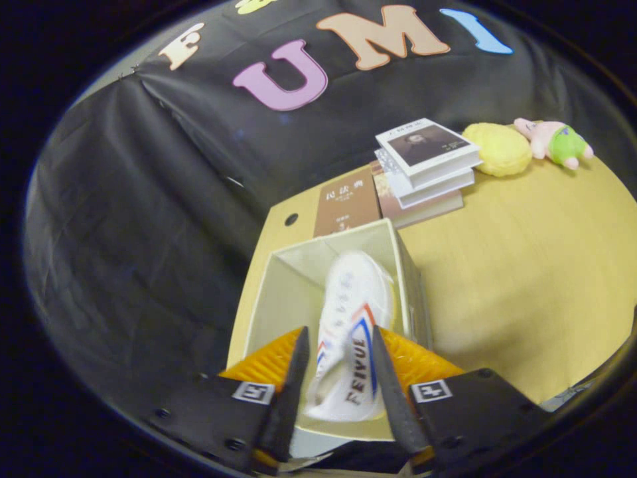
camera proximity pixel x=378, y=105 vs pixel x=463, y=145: Pixel x=463, y=145.
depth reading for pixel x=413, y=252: 38cm.
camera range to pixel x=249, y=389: 6cm.
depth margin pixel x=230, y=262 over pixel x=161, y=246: 24cm.
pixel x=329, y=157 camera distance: 80cm.
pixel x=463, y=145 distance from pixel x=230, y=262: 99cm.
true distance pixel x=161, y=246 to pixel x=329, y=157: 79cm.
